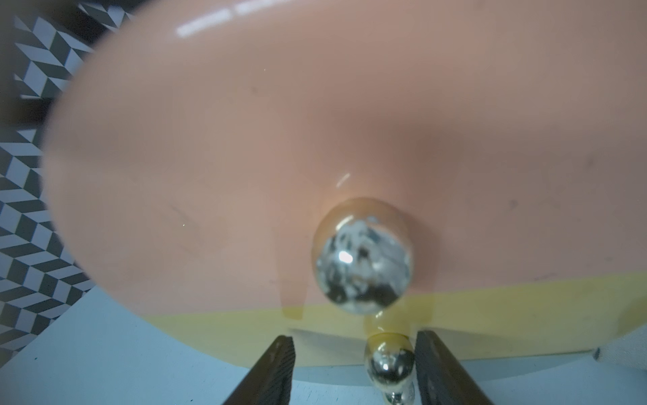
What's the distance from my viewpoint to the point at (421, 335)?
approx. 8.7 cm

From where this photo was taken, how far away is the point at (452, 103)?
approx. 4.2 cm

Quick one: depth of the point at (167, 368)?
approx. 25.3 cm

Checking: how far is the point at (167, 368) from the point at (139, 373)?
approx. 3.9 cm

